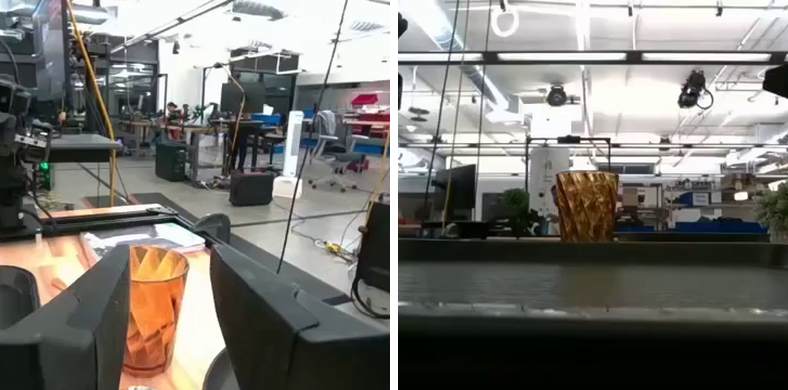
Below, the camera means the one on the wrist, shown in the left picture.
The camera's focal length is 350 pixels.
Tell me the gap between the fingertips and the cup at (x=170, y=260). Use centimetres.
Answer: Roughly 28.4 cm
